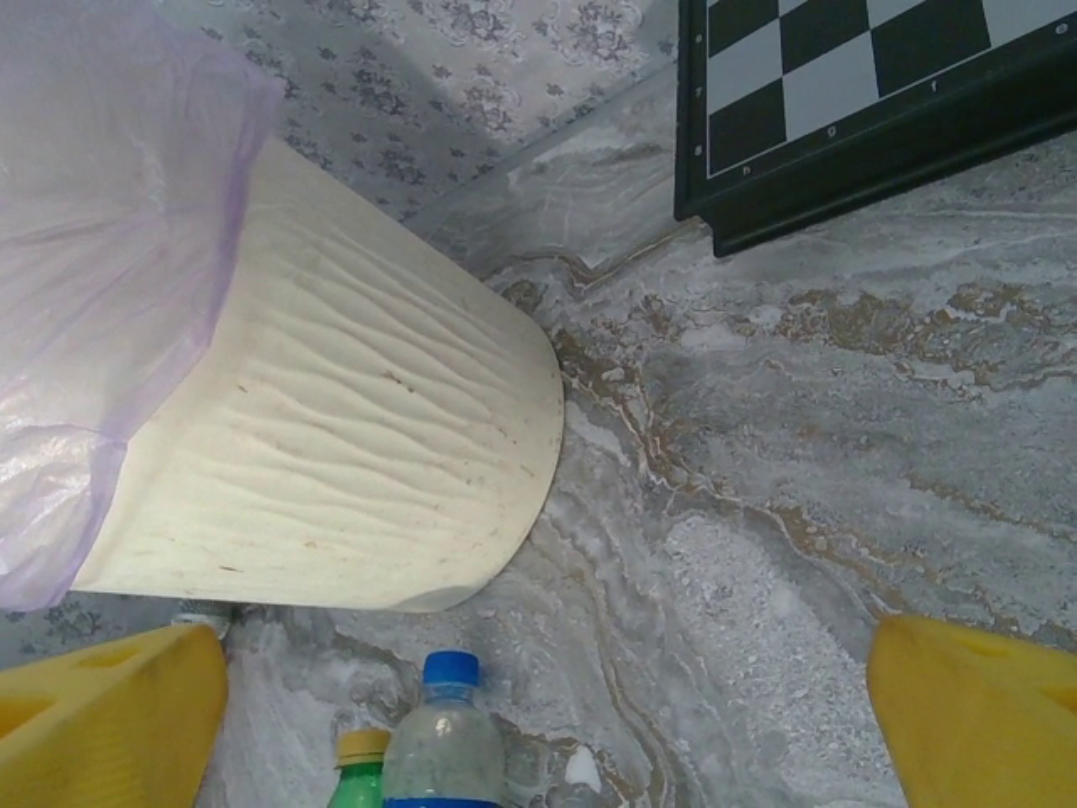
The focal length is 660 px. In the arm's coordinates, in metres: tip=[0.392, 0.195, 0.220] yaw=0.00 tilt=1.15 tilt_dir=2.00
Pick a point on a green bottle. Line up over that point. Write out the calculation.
Green bottle: at (360, 749)
Going straight down, the gripper lands at: (957, 725)
Error right in the image ~ -0.287 m
Error up in the image ~ 0.006 m (measured parallel to the ground, though from here the point appears below the landing spot)
Image right, in the arm's axes = (cos(yaw), sin(yaw)) = (cos(0.00), sin(0.00)) = (1.000, 0.000)
Image up, in the arm's axes = (-sin(yaw), cos(yaw)) = (0.000, 1.000)
Move = error right * image right + error up * image up = -0.287 * (1.000, 0.000) + 0.006 * (0.000, 1.000) = (-0.287, 0.006) m
Target = tip + move = (0.392, 0.195) + (-0.287, 0.006) = (0.105, 0.201) m
Length of the move = sqrt((-0.287)**2 + 0.006**2) = 0.287 m
Lined up to begin with (within 0.02 m)? 0.287 >= 0.02, so no
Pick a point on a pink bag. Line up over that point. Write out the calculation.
Pink bag: at (137, 122)
Going straight down, the gripper lands at: (957, 725)
Error right in the image ~ -0.129 m
Error up in the image ~ 0.183 m
Image right, in the arm's axes = (cos(yaw), sin(yaw)) = (cos(0.00), sin(0.00)) = (1.000, 0.000)
Image up, in the arm's axes = (-sin(yaw), cos(yaw)) = (0.000, 1.000)
Move = error right * image right + error up * image up = -0.129 * (1.000, 0.000) + 0.183 * (0.000, 1.000) = (-0.129, 0.183) m
Target = tip + move = (0.392, 0.195) + (-0.129, 0.183) = (0.263, 0.378) m
Length of the move = sqrt((-0.129)**2 + 0.183**2) = 0.224 m
Lined up to begin with (within 0.02 m)? 0.224 >= 0.02, so no
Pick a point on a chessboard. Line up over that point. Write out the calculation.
Chessboard: at (820, 105)
Going straight down, the gripper lands at: (957, 725)
Error right in the image ~ 0.035 m (measured parallel to the ground, though from here the point appears left of the landing spot)
Error up in the image ~ 0.244 m
Image right, in the arm's axes = (cos(yaw), sin(yaw)) = (cos(0.00), sin(0.00)) = (1.000, 0.000)
Image up, in the arm's axes = (-sin(yaw), cos(yaw)) = (0.000, 1.000)
Move = error right * image right + error up * image up = 0.035 * (1.000, 0.000) + 0.244 * (0.000, 1.000) = (0.035, 0.244) m
Target = tip + move = (0.392, 0.195) + (0.035, 0.244) = (0.427, 0.439) m
Length of the move = sqrt(0.035**2 + 0.244**2) = 0.246 m
Lined up to begin with (within 0.02 m)? 0.246 >= 0.02, so no
